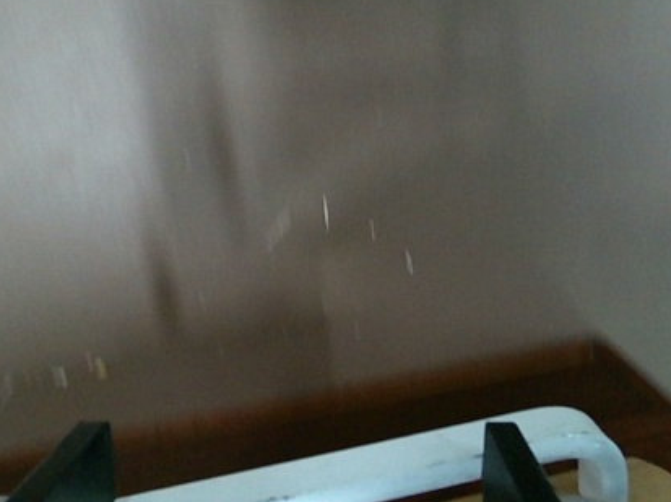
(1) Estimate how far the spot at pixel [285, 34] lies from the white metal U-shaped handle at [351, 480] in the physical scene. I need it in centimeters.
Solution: 17.5 centimeters or so.
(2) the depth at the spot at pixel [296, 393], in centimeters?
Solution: Around 31.9 centimeters.
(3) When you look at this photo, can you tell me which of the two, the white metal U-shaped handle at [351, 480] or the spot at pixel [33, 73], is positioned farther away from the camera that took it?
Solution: The spot at pixel [33, 73] is further.
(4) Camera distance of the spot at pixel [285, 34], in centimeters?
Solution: I'd estimate 25.3 centimeters.
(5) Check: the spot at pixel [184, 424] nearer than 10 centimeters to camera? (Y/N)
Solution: N.
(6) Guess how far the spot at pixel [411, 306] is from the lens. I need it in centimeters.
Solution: Around 31.2 centimeters.
